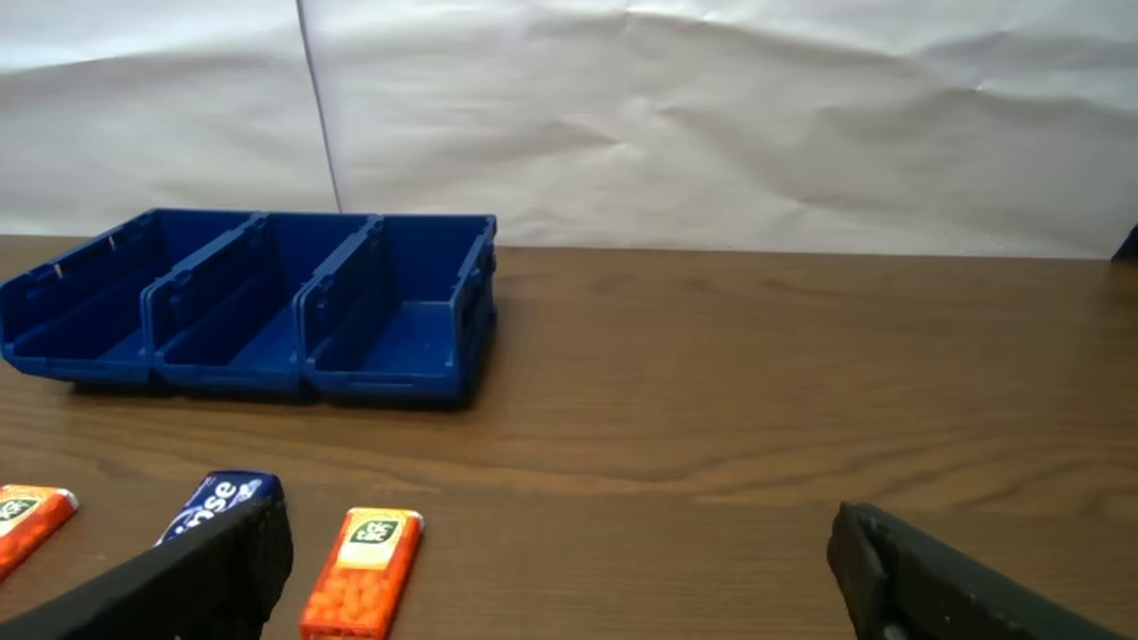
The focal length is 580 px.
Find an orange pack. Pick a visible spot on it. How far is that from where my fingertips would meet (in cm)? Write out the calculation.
Where the fingertips would meet: pixel (572, 499), depth ≈ 9.8 cm
Orange pack: pixel (365, 569), depth ≈ 25.2 cm
Ahead = object depth - fingertip depth = 25.2 - 9.8 = 15.4 cm
Right of the fingertips ≈ -8.9 cm
Down from the fingertips ≈ 7.7 cm
Total distance = sqrt(ahead^2 + right^2 + down^2) = sqrt(15.4^2 + (-8.9)^2 + 7.7^2) = 19.4 cm
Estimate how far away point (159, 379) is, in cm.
36.2
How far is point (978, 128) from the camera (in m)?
0.531
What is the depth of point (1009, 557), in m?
0.282
